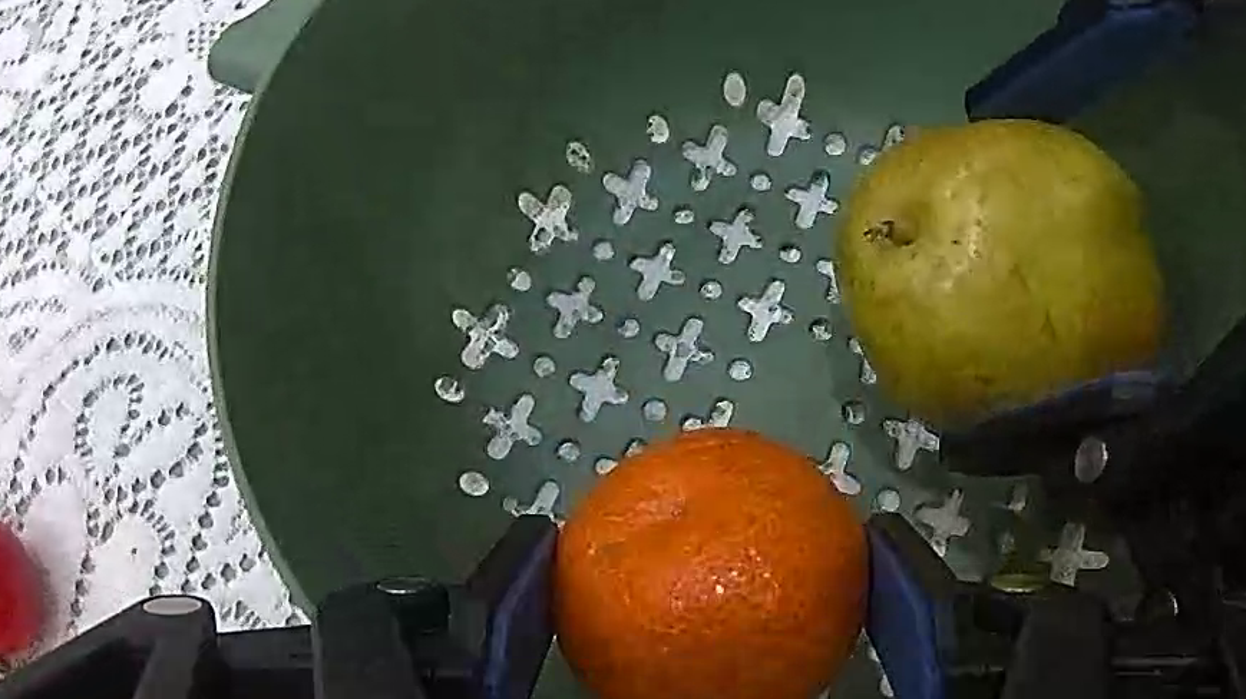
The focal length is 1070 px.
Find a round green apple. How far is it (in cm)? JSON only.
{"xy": [998, 270], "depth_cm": 17.7}
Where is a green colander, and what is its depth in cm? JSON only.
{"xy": [536, 186], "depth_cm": 24.3}
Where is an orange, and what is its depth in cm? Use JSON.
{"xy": [711, 567], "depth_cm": 13.2}
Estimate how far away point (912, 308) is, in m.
0.182
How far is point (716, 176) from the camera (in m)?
0.258
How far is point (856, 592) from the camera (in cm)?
13.9
